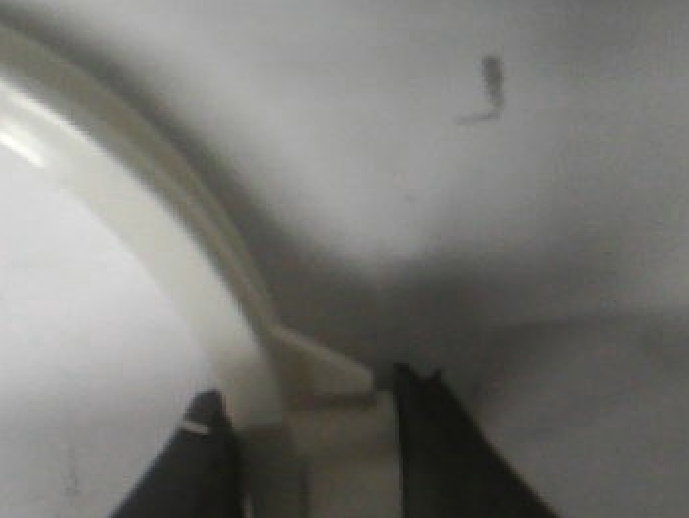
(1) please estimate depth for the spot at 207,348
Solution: 10.8 cm
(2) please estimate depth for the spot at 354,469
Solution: 11.3 cm
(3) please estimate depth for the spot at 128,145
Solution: 10.4 cm
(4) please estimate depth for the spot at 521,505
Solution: 8.7 cm
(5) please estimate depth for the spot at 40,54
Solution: 10.7 cm
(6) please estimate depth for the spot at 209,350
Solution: 10.8 cm
